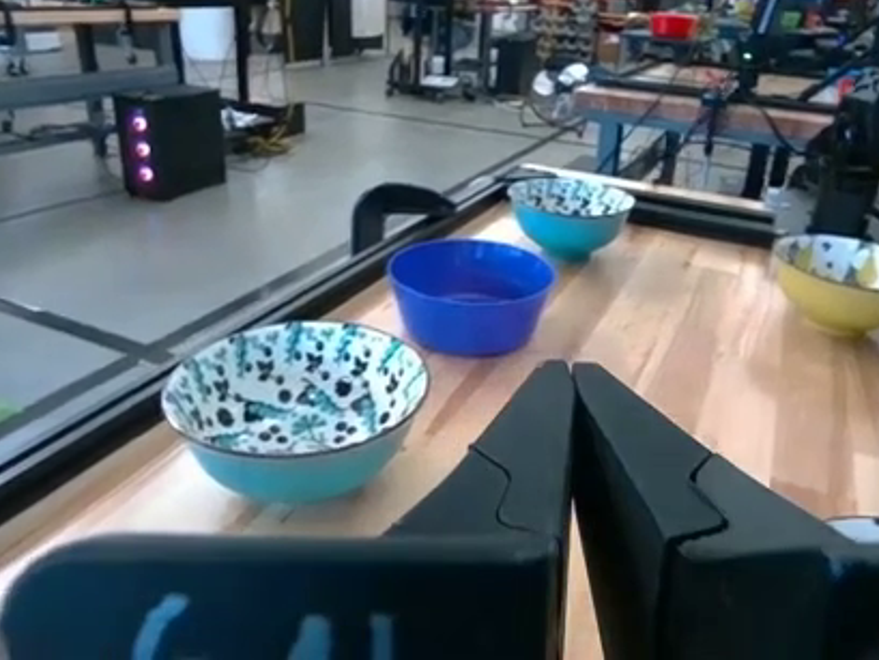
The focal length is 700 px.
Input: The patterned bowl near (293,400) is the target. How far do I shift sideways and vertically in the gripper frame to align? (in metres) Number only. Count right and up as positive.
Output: (-0.131, -0.133)
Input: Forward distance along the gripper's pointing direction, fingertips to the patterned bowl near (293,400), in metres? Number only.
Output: 0.233
